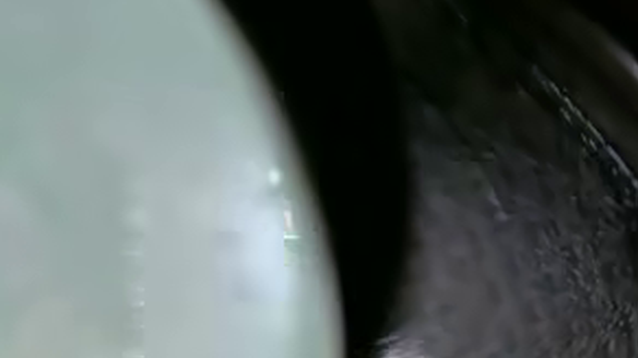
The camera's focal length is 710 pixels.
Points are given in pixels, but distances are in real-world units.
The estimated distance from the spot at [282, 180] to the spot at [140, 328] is 5 centimeters.
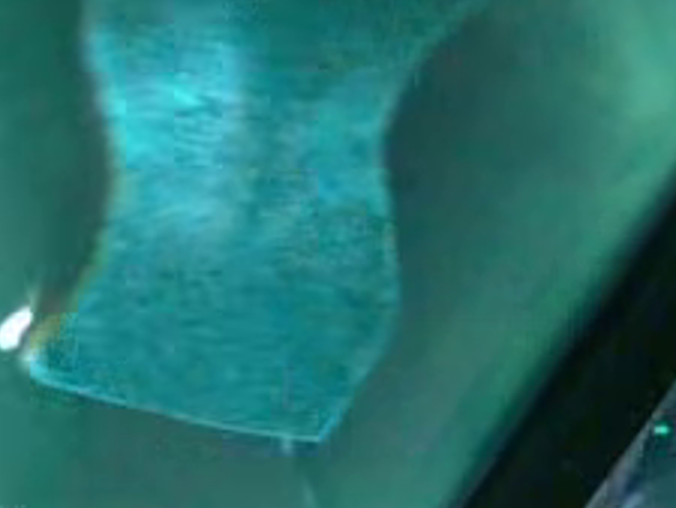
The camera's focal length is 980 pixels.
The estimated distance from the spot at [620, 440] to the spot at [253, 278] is 10 centimeters.
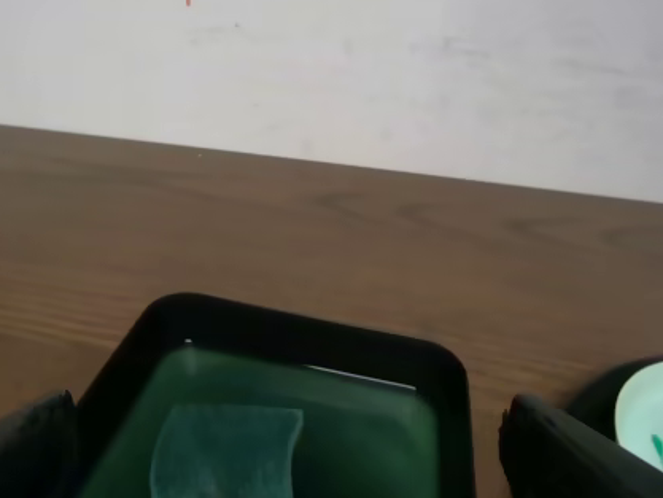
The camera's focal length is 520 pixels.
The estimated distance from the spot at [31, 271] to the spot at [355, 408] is 27 centimeters.
